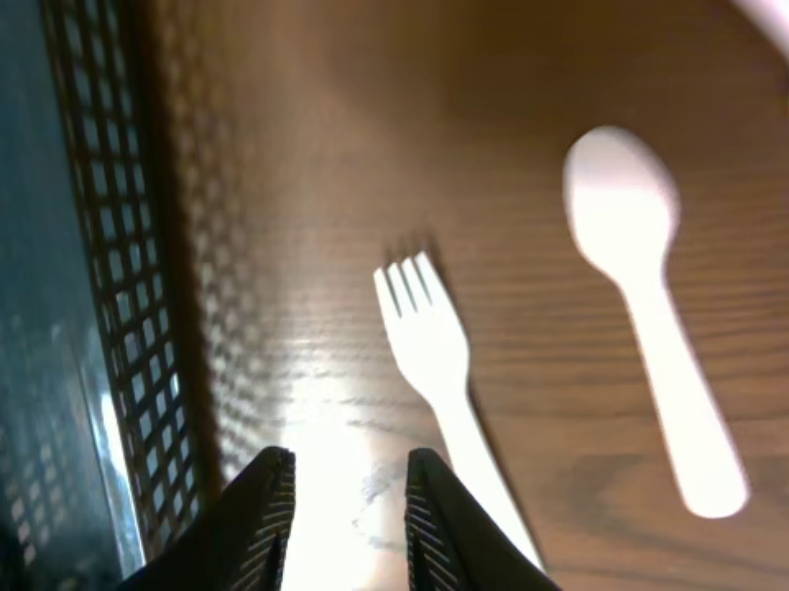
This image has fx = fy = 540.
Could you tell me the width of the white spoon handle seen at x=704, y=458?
Just about 0.021 m.
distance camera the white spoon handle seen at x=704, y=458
Close to 0.212 m.
